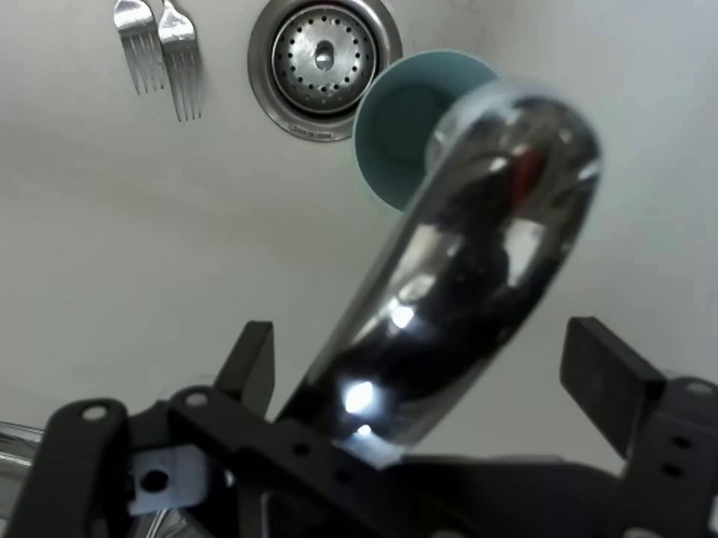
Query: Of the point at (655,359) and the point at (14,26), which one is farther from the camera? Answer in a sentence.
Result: Comparing the point at (14,26) with the point at (655,359), the object at greater depth is the point at (655,359).
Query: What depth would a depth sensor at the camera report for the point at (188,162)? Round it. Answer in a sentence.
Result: The camera sees the point at (188,162) at a depth of 43 centimeters.
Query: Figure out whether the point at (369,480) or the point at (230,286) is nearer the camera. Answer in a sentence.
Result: Weighing the point at (230,286) against the point at (369,480) for camera distance, the nearer is the point at (369,480).
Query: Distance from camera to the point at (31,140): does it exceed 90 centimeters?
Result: no
